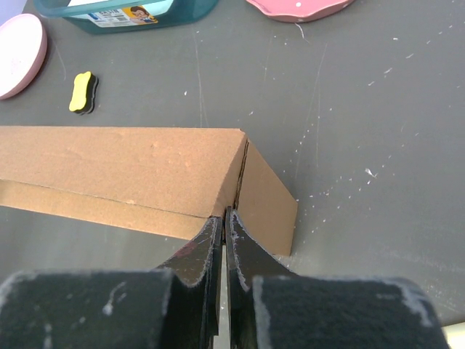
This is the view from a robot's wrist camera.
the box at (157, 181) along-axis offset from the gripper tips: 19 millimetres
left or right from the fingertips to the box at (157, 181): left
